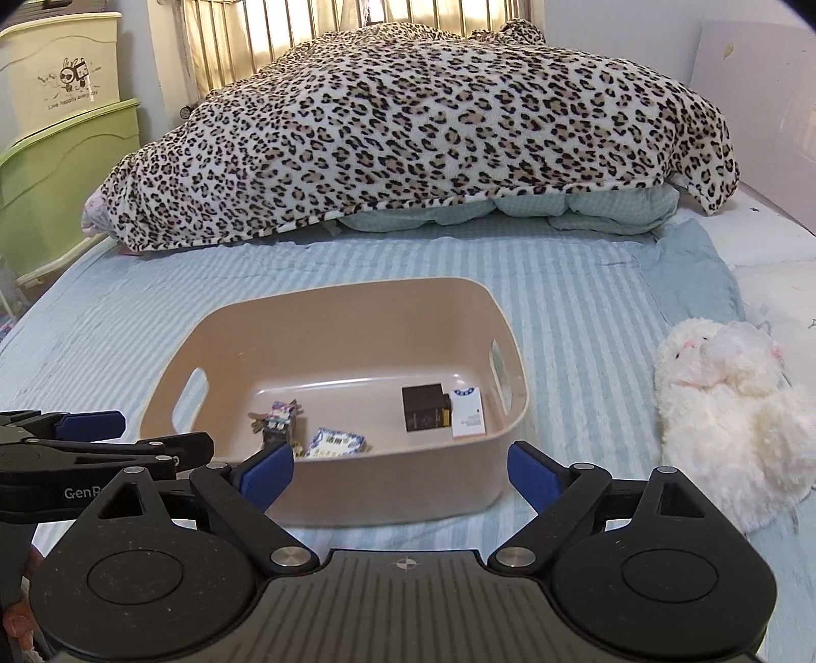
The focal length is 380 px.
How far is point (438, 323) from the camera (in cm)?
38.9
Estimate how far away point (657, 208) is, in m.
0.58
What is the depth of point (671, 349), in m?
0.34
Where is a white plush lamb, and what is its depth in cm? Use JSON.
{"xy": [724, 403], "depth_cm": 23.8}
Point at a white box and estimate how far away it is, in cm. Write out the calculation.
Pixel: (467, 412)
Edges: (451, 414), (482, 410)
Apparent size = √((482 - 451)² + (414 - 410)²) = 31 px
Actual size ≈ 3.0 cm
Depth = focal length · actual size / apparent size = 380 · 3.0 / 31 = 36.8 cm
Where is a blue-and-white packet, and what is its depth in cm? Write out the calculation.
Pixel: (337, 442)
Edges: (310, 442), (366, 442)
Apparent size = 366 - 310 = 56 px
Actual size ≈ 5.2 cm
Depth = focal length · actual size / apparent size = 380 · 5.2 / 56 = 35.3 cm
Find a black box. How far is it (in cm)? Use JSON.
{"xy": [425, 407], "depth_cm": 35.5}
